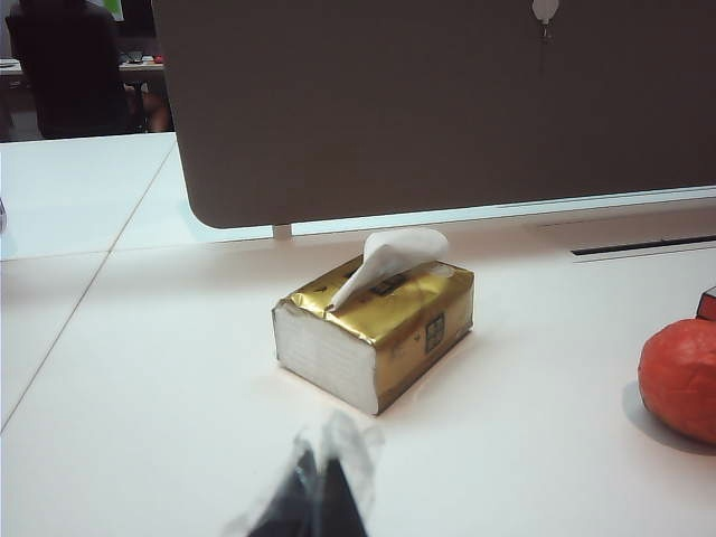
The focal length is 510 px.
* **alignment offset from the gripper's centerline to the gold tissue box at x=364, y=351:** 5 mm to the right, 126 mm down
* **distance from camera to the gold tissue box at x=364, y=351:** 328 mm
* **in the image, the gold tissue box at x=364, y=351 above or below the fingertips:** Above
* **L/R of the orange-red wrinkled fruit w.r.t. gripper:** Right
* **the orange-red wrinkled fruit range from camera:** 300 mm
